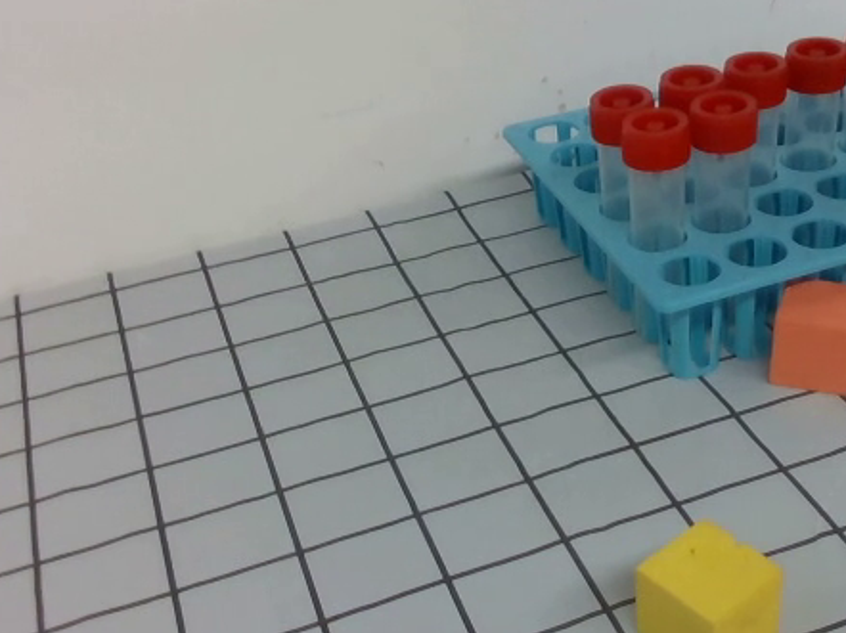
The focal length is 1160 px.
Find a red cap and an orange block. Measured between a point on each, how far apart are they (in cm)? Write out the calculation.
Red cap: pixel (818, 64), depth ≈ 54.1 cm
Orange block: pixel (818, 322), depth ≈ 49.6 cm
Difference in the image plane ≈ 12.4 cm
Depth difference = 54.1 − 49.6 = 4.5 cm
Distance = √(difference in the image plane² + depth difference²) = √(12.4² + 4.5²) = 13.2 cm
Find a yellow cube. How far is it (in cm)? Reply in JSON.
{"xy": [709, 589], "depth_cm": 37.7}
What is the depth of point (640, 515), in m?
0.458
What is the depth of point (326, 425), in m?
0.517
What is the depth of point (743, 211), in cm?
53.0
